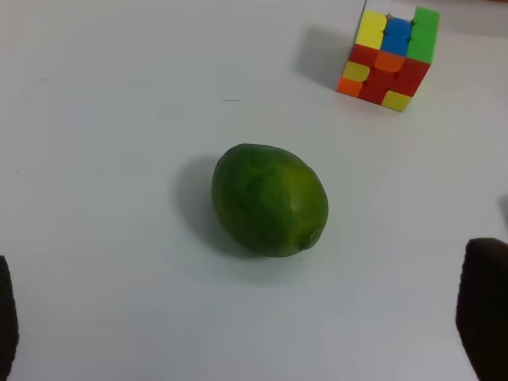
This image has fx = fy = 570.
Query: Compared with the jaws, is the lemon on the left or the right?
Result: Right
Query: gripper pushed 6cm where it points... still short of the lemon? Answer yes or no.
Result: Yes
